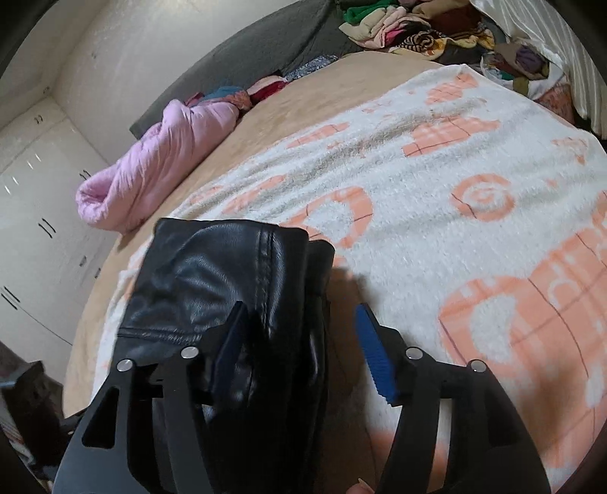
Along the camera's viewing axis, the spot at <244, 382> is 11 cm out.
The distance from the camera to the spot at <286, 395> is 11 cm.
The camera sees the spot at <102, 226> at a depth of 80 cm.
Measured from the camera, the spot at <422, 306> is 14 cm away.
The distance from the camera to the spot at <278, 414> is 10 cm.
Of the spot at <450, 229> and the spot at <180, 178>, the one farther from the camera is the spot at <180, 178>.
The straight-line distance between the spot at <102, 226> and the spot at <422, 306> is 123 cm.
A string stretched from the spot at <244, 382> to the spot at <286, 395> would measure 2 cm.
